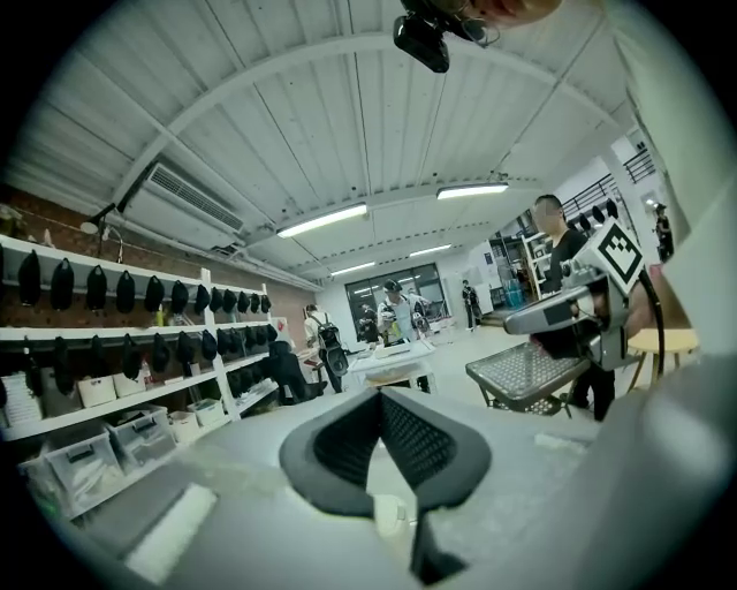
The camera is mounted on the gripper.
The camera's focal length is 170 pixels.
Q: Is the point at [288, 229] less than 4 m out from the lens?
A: yes
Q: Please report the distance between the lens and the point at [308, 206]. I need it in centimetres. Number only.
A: 215.0
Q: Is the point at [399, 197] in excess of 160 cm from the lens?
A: yes
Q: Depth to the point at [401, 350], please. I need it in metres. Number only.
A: 1.530
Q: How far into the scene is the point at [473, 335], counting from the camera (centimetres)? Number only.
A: 378.5
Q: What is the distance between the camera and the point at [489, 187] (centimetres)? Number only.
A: 180.0
